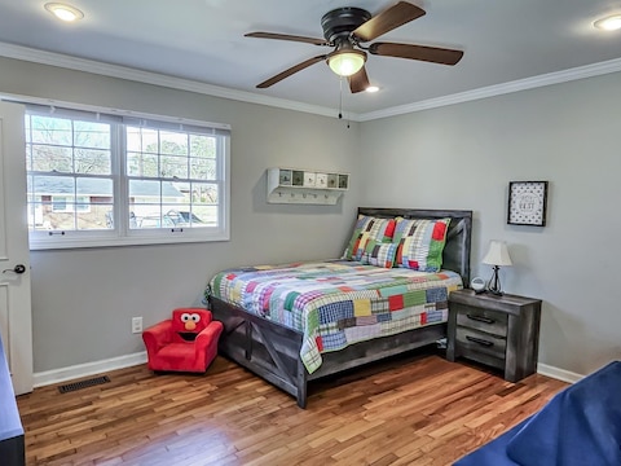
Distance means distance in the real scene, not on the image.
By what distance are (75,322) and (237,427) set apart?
1.57 m

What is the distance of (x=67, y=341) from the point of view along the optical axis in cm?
314

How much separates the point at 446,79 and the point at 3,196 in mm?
3372

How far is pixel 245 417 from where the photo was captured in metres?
2.66

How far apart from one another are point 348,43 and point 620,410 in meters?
1.97

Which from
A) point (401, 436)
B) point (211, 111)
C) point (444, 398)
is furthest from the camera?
point (211, 111)

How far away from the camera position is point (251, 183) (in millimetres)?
4100

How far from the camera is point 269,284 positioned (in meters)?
3.22

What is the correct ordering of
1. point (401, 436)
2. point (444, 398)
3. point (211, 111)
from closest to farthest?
point (401, 436)
point (444, 398)
point (211, 111)

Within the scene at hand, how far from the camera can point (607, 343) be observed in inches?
128

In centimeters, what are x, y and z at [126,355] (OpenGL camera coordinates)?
(-152, -100, -343)

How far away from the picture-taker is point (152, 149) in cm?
354

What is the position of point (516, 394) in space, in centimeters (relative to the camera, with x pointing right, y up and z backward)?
(148, -116, -317)

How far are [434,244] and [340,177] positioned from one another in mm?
1208

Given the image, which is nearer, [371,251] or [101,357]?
[101,357]

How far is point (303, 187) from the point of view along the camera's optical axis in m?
4.29

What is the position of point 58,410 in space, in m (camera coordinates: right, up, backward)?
(-1.61, -1.14, -2.64)

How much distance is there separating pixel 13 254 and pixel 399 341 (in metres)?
2.83

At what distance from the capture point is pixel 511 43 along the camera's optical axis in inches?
108

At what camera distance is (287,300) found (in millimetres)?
2892

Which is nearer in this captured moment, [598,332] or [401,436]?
[401,436]

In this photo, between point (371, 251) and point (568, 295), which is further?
point (371, 251)

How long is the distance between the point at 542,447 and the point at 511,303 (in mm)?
2486
